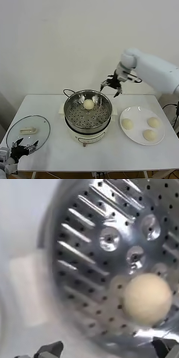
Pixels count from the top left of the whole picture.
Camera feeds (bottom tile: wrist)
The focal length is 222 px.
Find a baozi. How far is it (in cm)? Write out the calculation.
Pixel: (147, 297)
Edges: (135, 321), (158, 276)
Size in the image = √((158 - 135)² + (321 - 276)²) = 51 px
Actual size ≈ 7.6 cm
Distance from the camera = focal length · actual size / size in the image = 222 · 7.6 / 51 = 33.1 cm
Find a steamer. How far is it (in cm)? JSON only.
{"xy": [102, 239], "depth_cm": 32.9}
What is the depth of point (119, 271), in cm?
34.5
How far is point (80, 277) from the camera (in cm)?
32.6
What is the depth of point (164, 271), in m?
0.37
